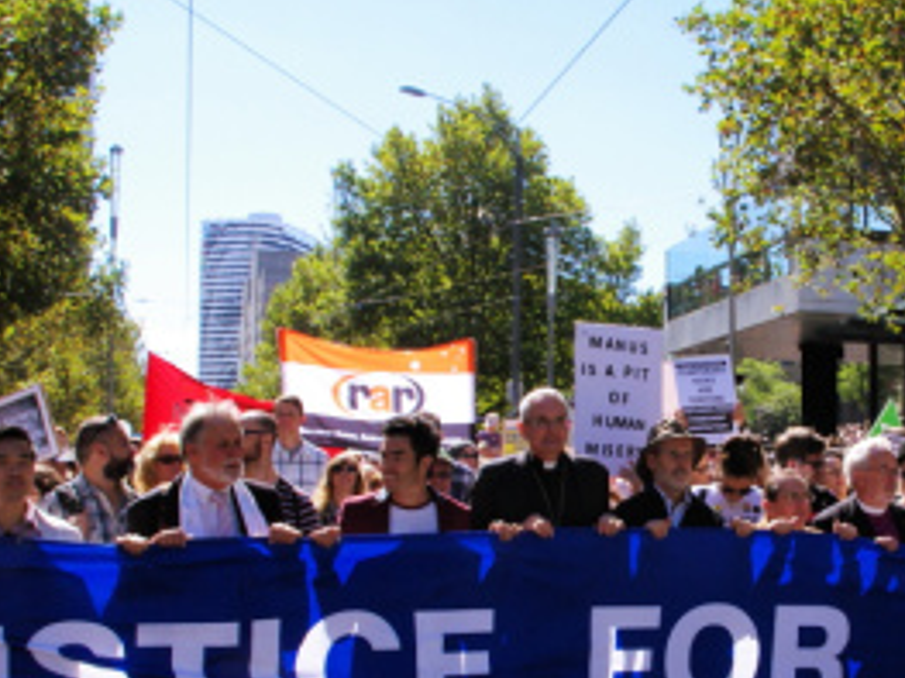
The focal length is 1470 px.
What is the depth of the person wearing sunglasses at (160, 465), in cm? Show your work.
Edge pixels: (158, 431), (158, 488)
Real size ≈ 26.2 cm
Size in the image = 488 − 431 = 57 px
Distance from the camera = focal length × real size ÷ size in the image = 1470 × 26.2 ÷ 57 = 675.7 cm
